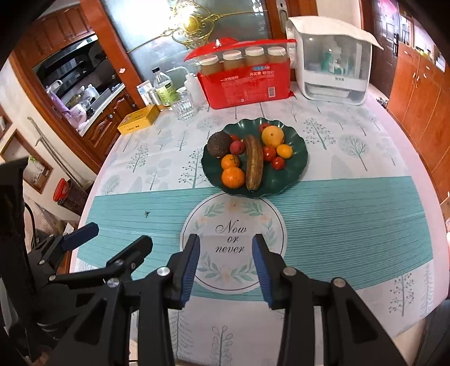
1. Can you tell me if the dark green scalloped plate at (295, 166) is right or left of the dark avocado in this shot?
right
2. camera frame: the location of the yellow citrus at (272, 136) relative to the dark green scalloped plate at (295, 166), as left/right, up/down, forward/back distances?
left: 0.044 m / up: 0.071 m / forward: 0.020 m
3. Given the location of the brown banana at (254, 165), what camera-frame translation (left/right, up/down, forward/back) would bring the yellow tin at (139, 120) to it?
right: 0.405 m / down: 0.243 m / back: 0.262 m
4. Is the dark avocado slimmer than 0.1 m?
yes
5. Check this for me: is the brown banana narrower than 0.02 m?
no
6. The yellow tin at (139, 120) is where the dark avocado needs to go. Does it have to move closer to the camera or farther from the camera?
farther
